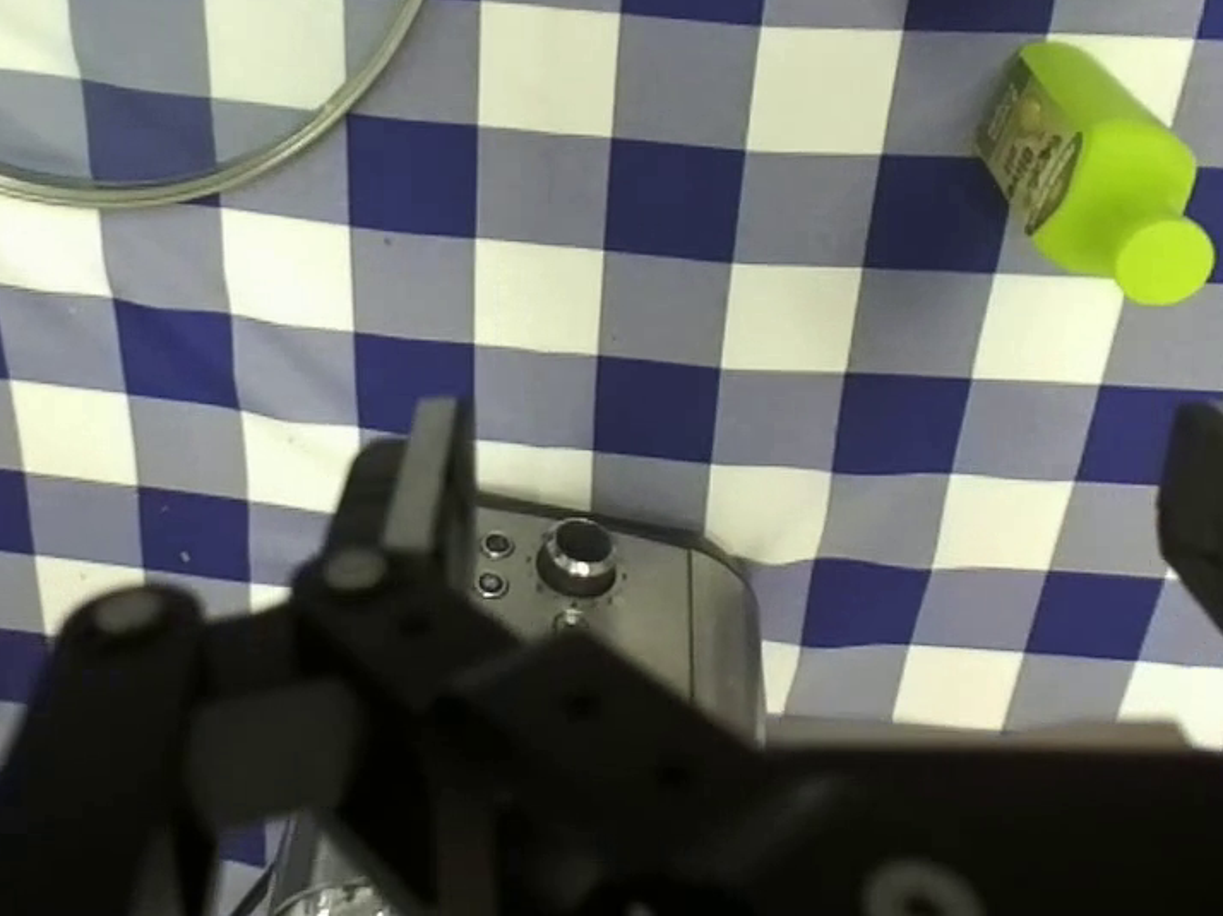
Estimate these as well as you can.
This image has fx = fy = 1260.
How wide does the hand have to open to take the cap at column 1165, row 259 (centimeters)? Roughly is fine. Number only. 2
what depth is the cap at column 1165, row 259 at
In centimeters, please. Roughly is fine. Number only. 29
